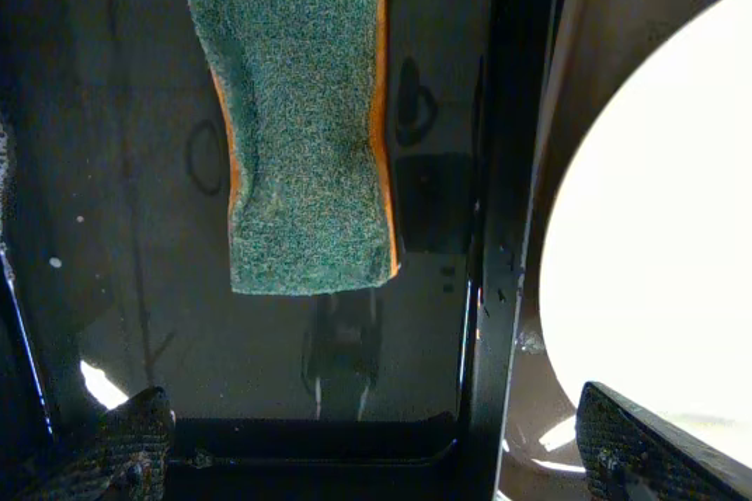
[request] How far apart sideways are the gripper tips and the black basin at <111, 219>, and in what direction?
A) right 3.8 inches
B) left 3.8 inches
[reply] B
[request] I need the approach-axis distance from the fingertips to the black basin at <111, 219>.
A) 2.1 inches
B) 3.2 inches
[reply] B
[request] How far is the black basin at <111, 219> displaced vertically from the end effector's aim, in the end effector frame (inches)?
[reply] Up 0.4 inches
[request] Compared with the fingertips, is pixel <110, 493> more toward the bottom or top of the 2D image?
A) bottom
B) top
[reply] A
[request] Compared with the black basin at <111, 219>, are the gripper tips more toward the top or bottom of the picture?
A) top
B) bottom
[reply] B
